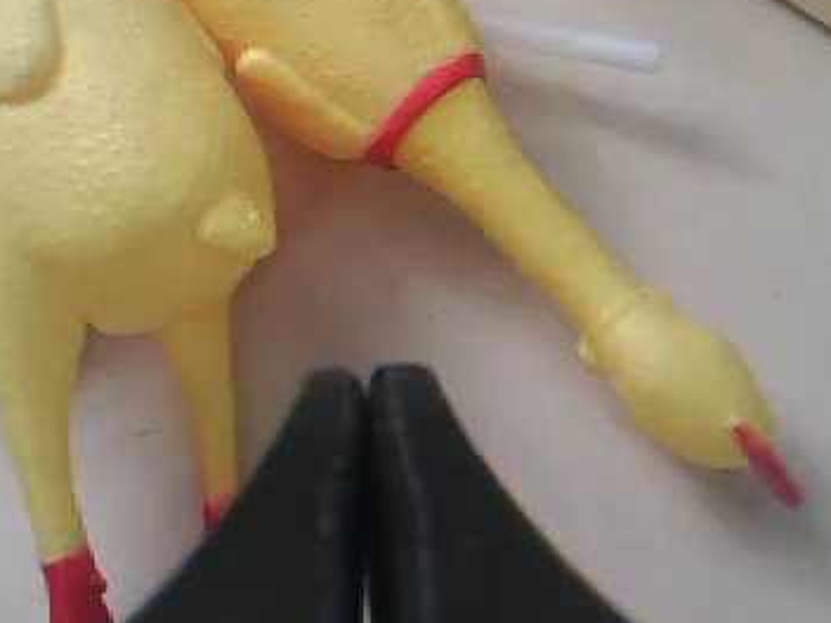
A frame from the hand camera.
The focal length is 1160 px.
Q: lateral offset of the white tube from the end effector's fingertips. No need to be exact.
Right: 3 in
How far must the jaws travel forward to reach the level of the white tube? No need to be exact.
13 in
